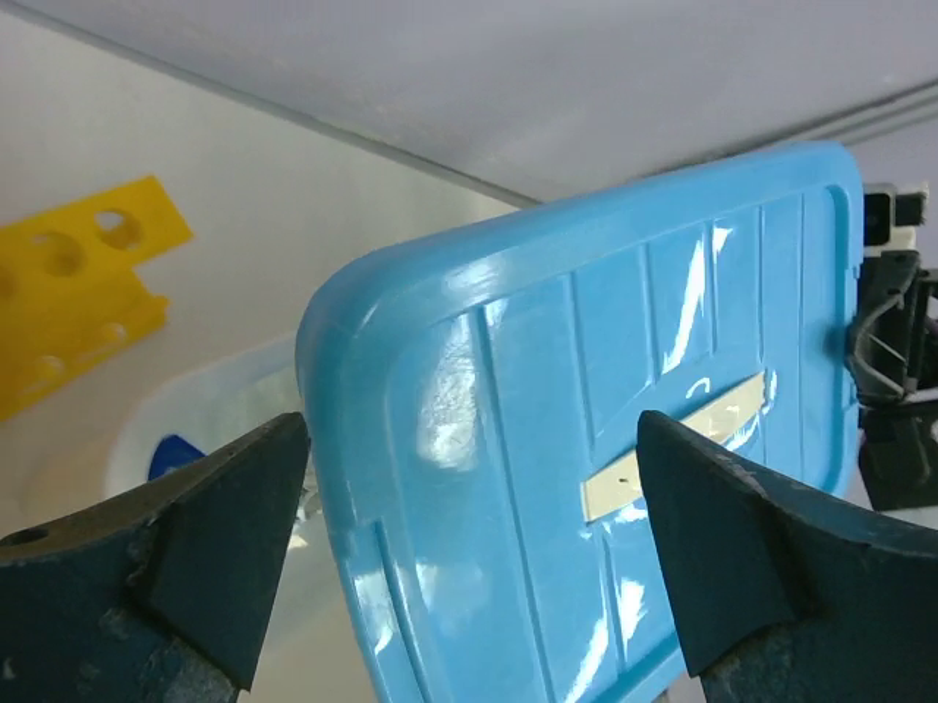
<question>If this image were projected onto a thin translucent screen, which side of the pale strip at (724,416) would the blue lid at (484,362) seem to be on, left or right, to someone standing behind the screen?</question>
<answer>right</answer>
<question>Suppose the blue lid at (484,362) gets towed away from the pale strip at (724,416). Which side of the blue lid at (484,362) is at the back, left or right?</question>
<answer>right</answer>
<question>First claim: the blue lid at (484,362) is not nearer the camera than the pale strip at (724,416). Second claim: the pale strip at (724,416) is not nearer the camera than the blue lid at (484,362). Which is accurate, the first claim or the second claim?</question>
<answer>the second claim</answer>
